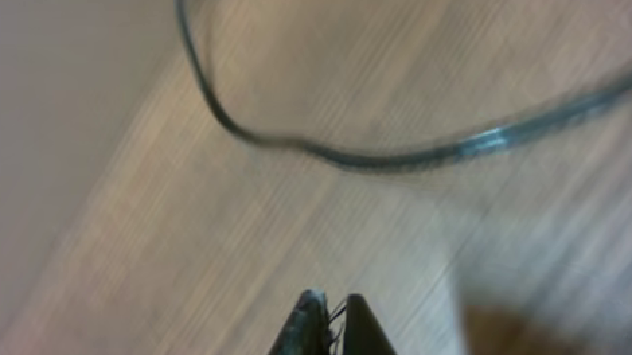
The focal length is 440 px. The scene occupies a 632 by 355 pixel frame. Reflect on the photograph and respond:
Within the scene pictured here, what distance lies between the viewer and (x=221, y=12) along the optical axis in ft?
0.94

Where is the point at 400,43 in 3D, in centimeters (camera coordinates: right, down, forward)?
(3.9, -6.2, 19.7)

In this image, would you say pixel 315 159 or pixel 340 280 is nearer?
pixel 340 280

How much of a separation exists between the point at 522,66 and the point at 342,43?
0.297 feet

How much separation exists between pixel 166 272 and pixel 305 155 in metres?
0.11

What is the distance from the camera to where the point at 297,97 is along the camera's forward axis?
0.741 feet

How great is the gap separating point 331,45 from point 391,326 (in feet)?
0.45

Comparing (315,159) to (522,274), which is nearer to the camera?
(522,274)

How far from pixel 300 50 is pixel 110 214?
16.9 centimetres

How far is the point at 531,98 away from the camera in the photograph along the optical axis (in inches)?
6.14

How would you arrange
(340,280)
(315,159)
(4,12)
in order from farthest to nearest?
(4,12) > (315,159) > (340,280)

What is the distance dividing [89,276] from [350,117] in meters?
0.21

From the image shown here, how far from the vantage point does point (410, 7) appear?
19.9 cm

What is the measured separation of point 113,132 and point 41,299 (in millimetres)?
127

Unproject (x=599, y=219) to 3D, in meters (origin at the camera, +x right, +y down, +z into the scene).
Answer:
(0.091, 0.014, 0.134)

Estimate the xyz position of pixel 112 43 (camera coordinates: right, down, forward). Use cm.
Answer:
(-12.9, -8.5, 28.0)

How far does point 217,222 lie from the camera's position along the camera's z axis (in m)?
0.24

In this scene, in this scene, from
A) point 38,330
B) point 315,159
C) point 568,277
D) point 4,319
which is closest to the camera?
point 568,277

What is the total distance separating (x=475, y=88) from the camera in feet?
0.56

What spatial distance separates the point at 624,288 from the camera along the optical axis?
126 mm

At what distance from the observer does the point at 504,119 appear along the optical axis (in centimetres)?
16.0

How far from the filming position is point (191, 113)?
0.28 m
